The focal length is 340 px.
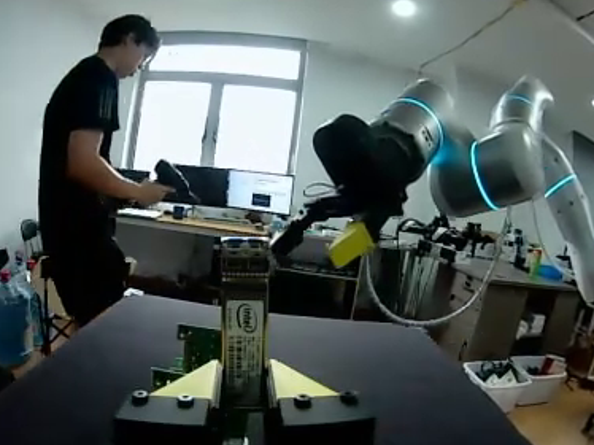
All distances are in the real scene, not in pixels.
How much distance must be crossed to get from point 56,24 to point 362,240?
2.974 metres

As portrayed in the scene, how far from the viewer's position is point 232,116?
10.232 ft

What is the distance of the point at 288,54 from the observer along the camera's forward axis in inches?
120.78

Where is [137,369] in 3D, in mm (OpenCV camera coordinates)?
(-216, 205, 393)

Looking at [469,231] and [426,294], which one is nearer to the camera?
[469,231]

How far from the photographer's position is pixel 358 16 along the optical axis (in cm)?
239.1

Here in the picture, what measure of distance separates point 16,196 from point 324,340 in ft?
8.120

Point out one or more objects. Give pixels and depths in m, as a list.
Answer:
- optical module (243,320): 0.115 m

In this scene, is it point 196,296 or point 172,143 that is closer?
point 196,296

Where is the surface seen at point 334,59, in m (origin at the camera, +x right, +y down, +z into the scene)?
(0.423, -1.628, 3.076)

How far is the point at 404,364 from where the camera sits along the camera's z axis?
0.542 m

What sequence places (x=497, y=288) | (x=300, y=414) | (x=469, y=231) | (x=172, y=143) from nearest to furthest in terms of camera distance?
(x=300, y=414), (x=497, y=288), (x=469, y=231), (x=172, y=143)

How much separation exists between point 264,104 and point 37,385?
10.329 ft

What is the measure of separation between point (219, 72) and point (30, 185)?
81.91 inches

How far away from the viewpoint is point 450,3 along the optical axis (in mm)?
1879

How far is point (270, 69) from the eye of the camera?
10.104 ft

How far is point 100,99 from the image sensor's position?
0.749 metres

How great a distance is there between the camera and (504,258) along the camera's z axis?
8.986 ft
